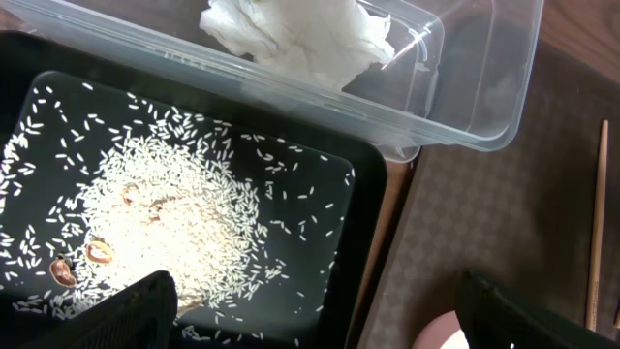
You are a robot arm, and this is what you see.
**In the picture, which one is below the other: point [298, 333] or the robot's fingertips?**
Point [298, 333] appears below the robot's fingertips in the picture.

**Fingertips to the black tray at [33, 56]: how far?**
About 24.0 centimeters from the black tray at [33, 56].

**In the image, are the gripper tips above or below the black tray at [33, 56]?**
In the image, the gripper tips are below the black tray at [33, 56].

